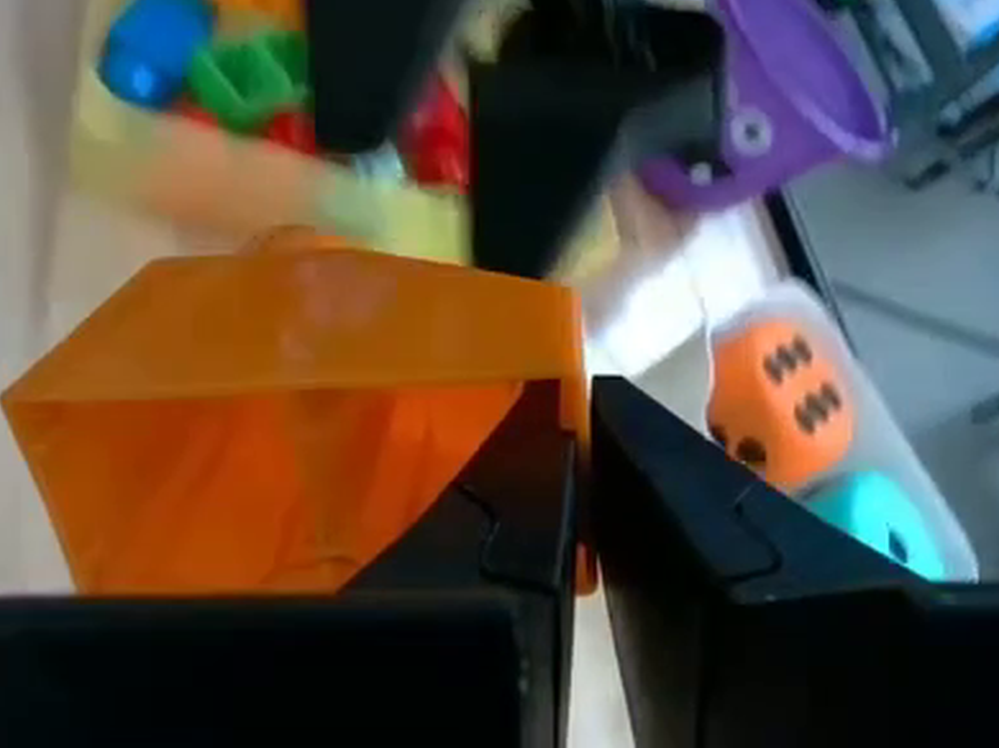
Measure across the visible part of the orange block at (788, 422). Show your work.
Physical size ≈ 8.1 cm
Edges: (737, 333), (819, 476)
Size in the image = √((819 - 737)² + (476 - 333)²) = 165 px
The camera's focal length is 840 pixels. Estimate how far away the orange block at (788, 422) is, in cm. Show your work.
Distance from the camera = focal length · physical size / size in the image = 840 · 8.1 / 165 = 41.2 cm
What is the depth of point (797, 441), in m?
0.41
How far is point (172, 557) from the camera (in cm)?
11.2
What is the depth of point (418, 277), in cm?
10.6
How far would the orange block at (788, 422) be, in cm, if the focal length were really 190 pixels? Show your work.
Distance from the camera = focal length · physical size / size in the image = 190 · 8.1 / 165 = 9.3 cm
